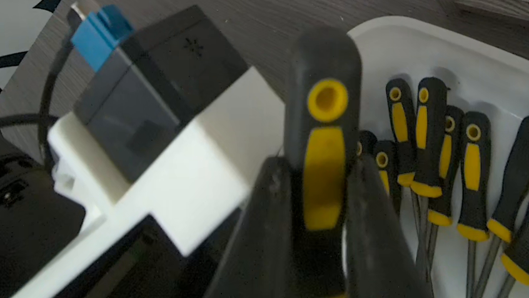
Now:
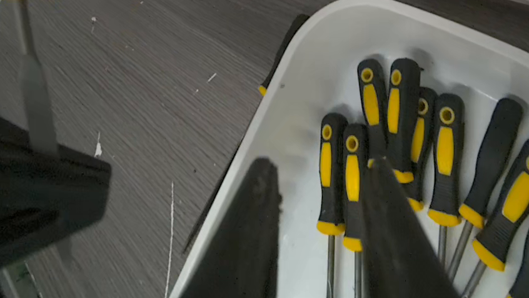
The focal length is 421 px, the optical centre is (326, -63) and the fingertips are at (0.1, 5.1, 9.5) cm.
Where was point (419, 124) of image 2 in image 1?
[447, 141]
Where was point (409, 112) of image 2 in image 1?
[437, 129]
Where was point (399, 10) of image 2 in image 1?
[426, 30]
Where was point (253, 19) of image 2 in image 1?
[284, 41]
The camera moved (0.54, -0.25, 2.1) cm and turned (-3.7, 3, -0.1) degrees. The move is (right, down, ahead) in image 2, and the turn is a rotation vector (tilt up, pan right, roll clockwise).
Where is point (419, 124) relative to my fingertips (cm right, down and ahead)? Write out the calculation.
Same point in image 1: (447, 141)
Lens distortion: small, but non-square pixels can throw off triangulation
Depth ≈ 23.6 cm
Right of the camera ≈ 5.2 cm
Down from the camera ≈ 9.8 cm
From the fingertips = (right, down, depth) − fingertips = (5.2, 9.8, 23.6) − (0.1, 5.1, 9.5) = (5.1, 4.7, 14.1) cm
Between the fingers? no
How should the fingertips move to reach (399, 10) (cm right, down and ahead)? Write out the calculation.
Same point in image 1: (426, 30)
Lens distortion: small
Corrected for the turn = (426, 30) rotated by (3.7, -3, 0.1) degrees = (402, 1)
Shift in y = 1 − 10 = -9 px, too small to triangulate
Depth ≈ 22.5 cm
Right of the camera ≈ 3.9 cm
Down from the camera ≈ 3.7 cm
From the fingertips = (right, down, depth) − fingertips = (3.9, 3.7, 22.5) − (0.1, 5.1, 9.5) = (3.8, -1.4, 13.0) cm
Between the fingers? no
